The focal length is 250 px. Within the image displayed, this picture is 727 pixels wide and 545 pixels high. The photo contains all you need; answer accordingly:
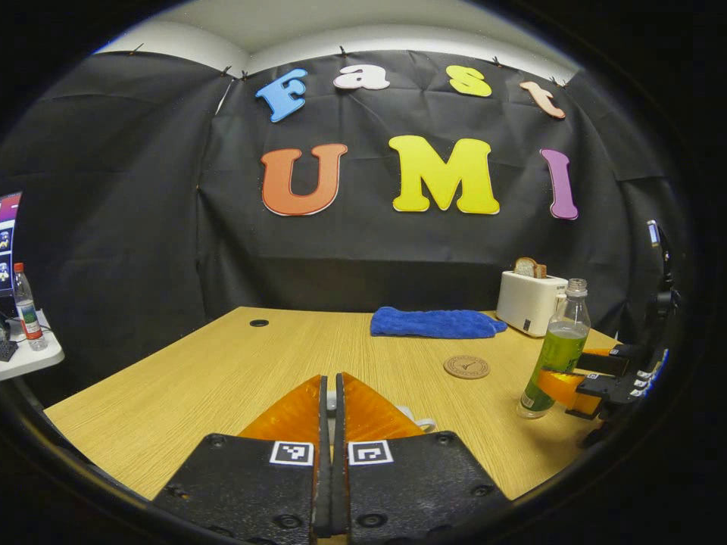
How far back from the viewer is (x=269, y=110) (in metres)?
0.714

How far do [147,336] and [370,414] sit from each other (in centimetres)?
84.2

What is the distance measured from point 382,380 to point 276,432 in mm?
304

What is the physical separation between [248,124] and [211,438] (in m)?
1.063

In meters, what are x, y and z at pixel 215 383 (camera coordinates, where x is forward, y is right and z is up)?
(0.280, -0.219, -0.193)

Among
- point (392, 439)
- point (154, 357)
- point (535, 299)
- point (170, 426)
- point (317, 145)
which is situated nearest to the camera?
point (392, 439)

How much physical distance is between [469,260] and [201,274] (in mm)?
906

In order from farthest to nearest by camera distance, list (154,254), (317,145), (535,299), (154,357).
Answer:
(317,145), (154,254), (535,299), (154,357)

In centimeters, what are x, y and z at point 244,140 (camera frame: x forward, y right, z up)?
(71.4, -42.8, 58.5)

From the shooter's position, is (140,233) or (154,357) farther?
(140,233)

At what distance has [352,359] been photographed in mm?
417

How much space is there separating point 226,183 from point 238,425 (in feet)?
2.800

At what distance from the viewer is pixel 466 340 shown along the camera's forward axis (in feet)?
1.636

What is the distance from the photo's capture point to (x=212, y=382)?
11.04 inches

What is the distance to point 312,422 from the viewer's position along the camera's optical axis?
0.087 m

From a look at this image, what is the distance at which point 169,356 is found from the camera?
12.68 inches

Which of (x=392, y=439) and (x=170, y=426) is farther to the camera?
(x=170, y=426)

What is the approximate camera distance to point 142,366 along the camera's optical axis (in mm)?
260

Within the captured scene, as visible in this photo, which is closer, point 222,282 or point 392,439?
point 392,439

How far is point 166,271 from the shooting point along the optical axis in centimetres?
61.1

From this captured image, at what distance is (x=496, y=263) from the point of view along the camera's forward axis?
670 mm

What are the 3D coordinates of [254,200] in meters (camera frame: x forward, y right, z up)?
(0.731, -0.362, 0.282)

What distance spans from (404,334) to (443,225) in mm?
368
